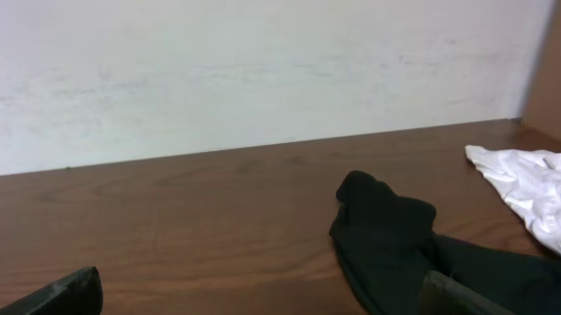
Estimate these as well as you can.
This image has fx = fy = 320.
[request] How far off is the black garment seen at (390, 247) from whoever took this picture? [cm] Use a full sentence.
[reply] The distance from the camera to the black garment is 30.8 centimeters.
[request] How far to the side of the end effector does the black garment lie? [cm] Use a full sentence.
[reply] Lining my fingers up with the black garment takes a sideways move of 12.3 centimeters right.
